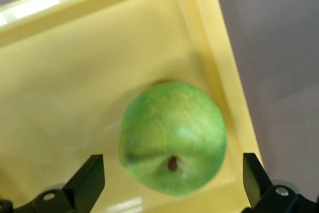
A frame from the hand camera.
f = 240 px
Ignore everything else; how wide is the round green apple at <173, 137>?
Approximately 7.9 centimeters
